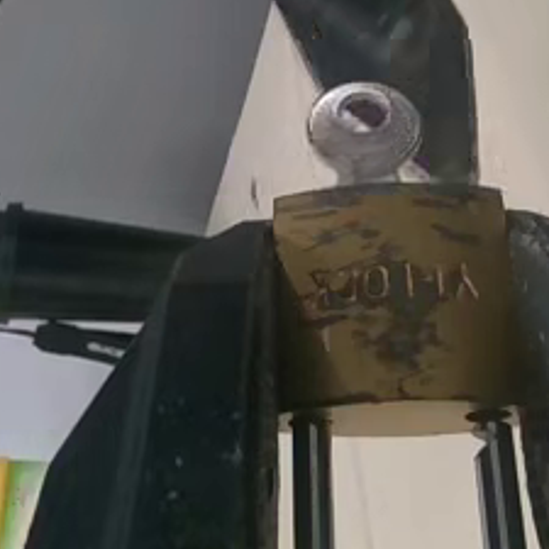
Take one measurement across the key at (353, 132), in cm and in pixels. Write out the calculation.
Real size ≈ 1.3 cm
Opposite edges: (308, 132), (420, 132)
Size in the image = 420 - 308 = 112 px
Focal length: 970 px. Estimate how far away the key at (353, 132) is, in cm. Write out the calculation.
Depth = focal length * real size / size in the image = 970 * 1.3 / 112 = 11.3 cm
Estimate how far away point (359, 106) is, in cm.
11.2
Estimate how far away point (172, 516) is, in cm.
6.1
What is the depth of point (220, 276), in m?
0.08
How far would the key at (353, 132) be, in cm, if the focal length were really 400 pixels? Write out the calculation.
Depth = focal length * real size / size in the image = 400 * 1.3 / 112 = 4.6 cm
